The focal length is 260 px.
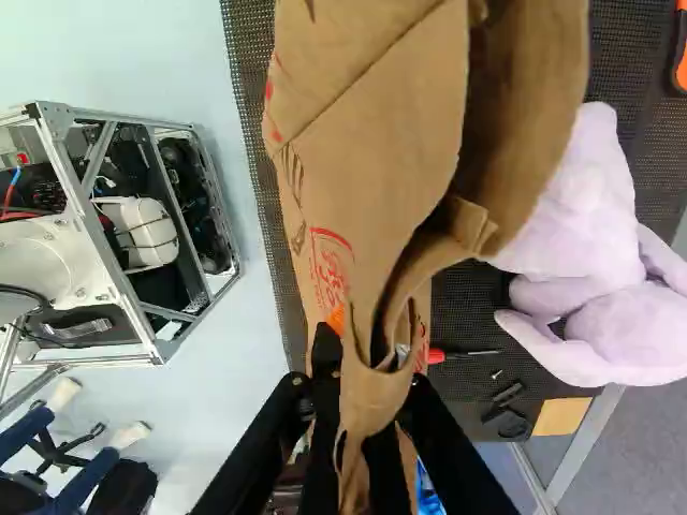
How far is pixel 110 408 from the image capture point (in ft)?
4.913

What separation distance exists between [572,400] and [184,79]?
1.382m

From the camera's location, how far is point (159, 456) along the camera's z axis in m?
1.699

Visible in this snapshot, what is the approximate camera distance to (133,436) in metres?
1.518

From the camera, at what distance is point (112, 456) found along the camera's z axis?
58.46 inches

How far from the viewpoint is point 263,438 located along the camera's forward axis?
97mm

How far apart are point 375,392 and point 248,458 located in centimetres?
6.3

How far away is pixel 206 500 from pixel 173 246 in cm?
72.7

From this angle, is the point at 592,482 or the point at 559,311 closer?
the point at 559,311

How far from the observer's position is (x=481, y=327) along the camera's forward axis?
1.454 feet

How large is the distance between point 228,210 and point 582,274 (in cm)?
106.5

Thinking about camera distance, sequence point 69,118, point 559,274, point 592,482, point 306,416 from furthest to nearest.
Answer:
point 592,482
point 69,118
point 559,274
point 306,416

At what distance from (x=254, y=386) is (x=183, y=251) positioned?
973 mm

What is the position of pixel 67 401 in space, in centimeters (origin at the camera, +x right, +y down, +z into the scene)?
(-162.3, 76.3, 139.1)

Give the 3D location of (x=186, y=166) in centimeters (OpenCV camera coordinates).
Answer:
(-55.3, -33.4, 84.3)

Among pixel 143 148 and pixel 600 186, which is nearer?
pixel 600 186

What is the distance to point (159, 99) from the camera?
84.7 cm

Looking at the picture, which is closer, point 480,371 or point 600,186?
point 600,186

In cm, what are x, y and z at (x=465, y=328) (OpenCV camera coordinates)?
(19.5, 10.7, 44.4)

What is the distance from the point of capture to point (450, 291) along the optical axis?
0.414 metres

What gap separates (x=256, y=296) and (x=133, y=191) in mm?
634

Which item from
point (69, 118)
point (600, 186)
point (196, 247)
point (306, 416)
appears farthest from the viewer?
point (196, 247)

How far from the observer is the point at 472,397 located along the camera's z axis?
51.3 centimetres
